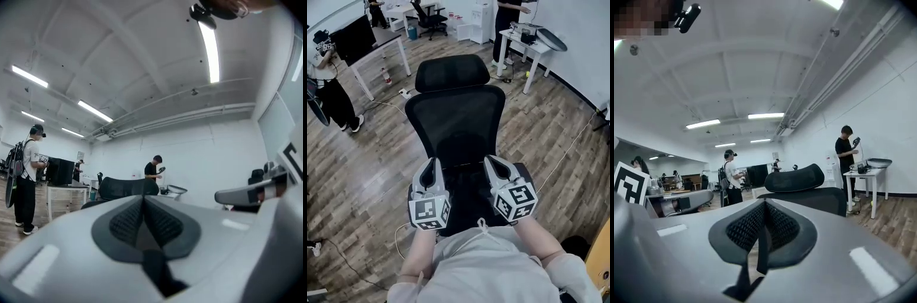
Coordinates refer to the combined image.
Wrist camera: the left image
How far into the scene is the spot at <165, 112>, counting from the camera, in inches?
approximately 124.6 in
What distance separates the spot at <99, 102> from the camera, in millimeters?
approximately 2829 mm
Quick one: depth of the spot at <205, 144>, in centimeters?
approximately 241.7 cm
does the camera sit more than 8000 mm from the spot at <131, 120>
nope
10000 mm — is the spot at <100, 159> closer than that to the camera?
yep
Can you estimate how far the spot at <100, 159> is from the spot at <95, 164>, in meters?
approximately 0.495 m
